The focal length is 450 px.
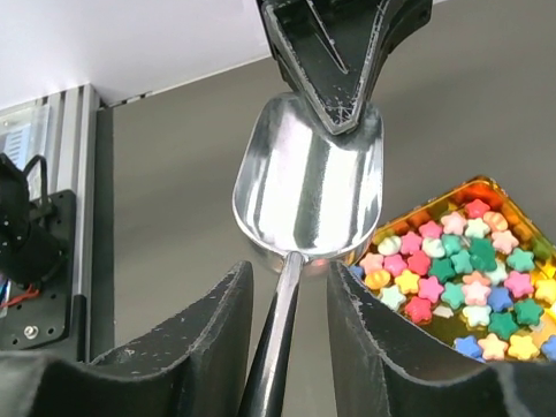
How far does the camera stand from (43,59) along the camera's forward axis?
676mm

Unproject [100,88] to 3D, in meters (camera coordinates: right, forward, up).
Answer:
(-0.282, 0.731, 0.192)

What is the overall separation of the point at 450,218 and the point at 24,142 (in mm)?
596

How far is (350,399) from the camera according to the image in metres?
0.083

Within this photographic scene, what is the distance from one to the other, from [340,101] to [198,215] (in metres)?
0.334

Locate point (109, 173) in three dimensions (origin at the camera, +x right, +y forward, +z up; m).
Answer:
(-0.220, 0.604, 0.046)

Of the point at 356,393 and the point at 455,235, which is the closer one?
the point at 356,393

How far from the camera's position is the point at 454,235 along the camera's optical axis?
1.377 ft

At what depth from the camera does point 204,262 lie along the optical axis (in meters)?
0.493

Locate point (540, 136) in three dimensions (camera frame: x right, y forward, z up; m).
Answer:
(0.289, 0.478, 0.079)

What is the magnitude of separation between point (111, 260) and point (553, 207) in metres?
0.478

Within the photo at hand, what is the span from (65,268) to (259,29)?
0.444 m

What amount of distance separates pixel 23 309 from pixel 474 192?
48.8 cm

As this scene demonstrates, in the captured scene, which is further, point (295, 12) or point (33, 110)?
point (33, 110)

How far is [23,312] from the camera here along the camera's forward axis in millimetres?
496

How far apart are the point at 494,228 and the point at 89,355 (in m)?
0.424

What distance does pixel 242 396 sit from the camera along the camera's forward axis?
4.27 inches

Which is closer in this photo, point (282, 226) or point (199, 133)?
point (282, 226)

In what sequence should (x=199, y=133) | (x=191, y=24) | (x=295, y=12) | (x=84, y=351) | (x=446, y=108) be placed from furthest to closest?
(x=191, y=24) > (x=199, y=133) > (x=446, y=108) > (x=84, y=351) > (x=295, y=12)

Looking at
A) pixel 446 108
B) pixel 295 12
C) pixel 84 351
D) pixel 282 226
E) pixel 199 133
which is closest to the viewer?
pixel 282 226

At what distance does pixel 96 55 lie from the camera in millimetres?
687

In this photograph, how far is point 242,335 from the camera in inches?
4.49

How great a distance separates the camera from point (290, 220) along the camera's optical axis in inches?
7.17
